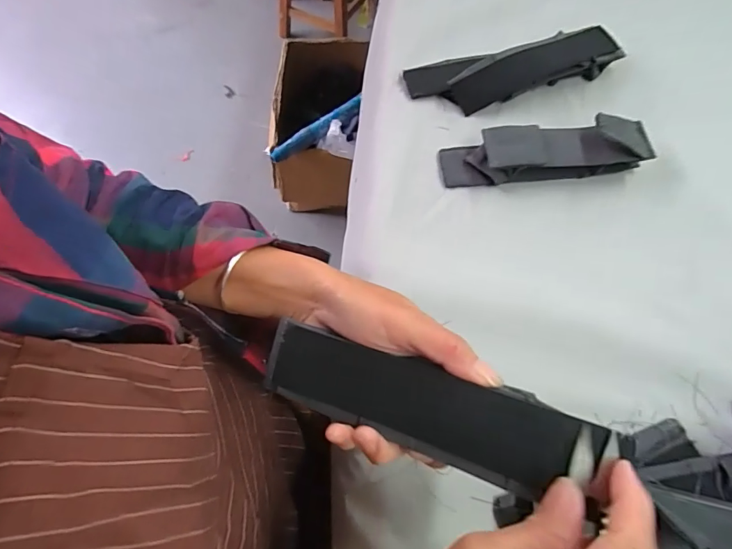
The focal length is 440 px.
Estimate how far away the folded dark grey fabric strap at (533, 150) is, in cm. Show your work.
Endpoints: (438, 165), (648, 137)
Real size ≈ 20.2 cm
Size in pixels = √((648 - 438)² + (165 - 137)²) = 212 px
Depth = focal length · real size / size in pixels = 440 · 20.2 / 212 = 41.9 cm
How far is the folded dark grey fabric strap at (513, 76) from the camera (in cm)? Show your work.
Endpoints: (412, 98), (621, 48)
Real size ≈ 23.2 cm
Size in pixels = √((621 - 412)² + (98 - 48)²) = 215 px
Depth = focal length · real size / size in pixels = 440 · 23.2 / 215 = 47.5 cm
